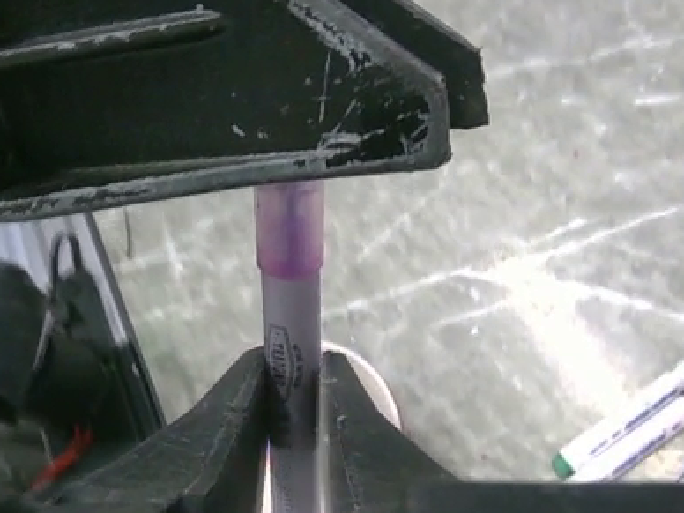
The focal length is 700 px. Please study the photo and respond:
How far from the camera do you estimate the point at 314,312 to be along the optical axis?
12.7 cm

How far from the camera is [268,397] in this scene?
13.3 cm

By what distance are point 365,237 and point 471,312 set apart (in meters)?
0.092

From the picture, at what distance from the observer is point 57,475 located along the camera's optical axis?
1.514 ft

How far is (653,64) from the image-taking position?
1.447 ft

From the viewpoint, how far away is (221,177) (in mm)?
106

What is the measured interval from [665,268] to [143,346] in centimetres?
34.5

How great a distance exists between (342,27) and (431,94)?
0.050ft

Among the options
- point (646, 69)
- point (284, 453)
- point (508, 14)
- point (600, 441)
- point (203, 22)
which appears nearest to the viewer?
point (203, 22)

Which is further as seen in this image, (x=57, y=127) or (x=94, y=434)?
(x=94, y=434)

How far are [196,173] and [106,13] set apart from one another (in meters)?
0.027

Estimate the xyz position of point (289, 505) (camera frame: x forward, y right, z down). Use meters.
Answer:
(0.142, -0.011, 0.052)

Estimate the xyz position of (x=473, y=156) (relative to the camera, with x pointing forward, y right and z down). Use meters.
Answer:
(0.461, 0.086, -0.066)

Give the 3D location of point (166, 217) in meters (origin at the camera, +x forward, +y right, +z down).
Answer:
(0.540, -0.138, -0.030)

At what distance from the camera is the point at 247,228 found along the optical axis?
0.505m

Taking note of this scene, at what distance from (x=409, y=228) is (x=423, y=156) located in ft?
1.170

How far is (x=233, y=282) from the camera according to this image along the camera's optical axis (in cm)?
49.0

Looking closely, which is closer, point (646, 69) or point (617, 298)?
point (617, 298)

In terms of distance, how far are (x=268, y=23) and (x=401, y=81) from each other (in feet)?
0.067

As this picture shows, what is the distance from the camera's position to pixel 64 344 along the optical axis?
1.458 feet

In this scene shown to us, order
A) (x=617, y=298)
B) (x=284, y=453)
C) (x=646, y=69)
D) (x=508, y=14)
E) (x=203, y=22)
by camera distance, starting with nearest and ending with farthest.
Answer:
1. (x=203, y=22)
2. (x=284, y=453)
3. (x=617, y=298)
4. (x=646, y=69)
5. (x=508, y=14)

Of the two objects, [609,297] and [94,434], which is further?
[94,434]

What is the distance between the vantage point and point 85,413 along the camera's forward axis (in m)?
0.459
